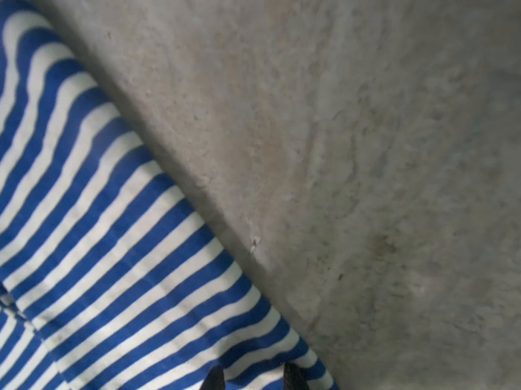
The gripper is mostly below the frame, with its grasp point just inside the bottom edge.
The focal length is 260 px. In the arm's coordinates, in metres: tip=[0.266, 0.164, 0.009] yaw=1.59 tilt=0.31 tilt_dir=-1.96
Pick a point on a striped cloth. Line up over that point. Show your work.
Striped cloth: at (54, 280)
Going straight down, the gripper lands at: (248, 379)
Offset right in the image ≈ -0.075 m
Offset up in the image ≈ 0.027 m
Image right, in the arm's axes = (cos(yaw), sin(yaw)) = (cos(1.59), sin(1.59)) = (-0.019, 1.000)
Image up, in the arm's axes = (-sin(yaw), cos(yaw)) = (-1.000, -0.019)
Move = offset right × image right + offset up × image up = -0.075 × (-0.019, 1.000) + 0.027 × (-1.000, -0.019) = (-0.026, -0.076) m
Goal = tip + move = (0.266, 0.164) + (-0.026, -0.076) = (0.240, 0.088) m
Distance to move = √((-0.026)² + (-0.076)²) = 0.080 m
Lined up to begin with (within 0.02 m)? 0.080 ≥ 0.02, so no
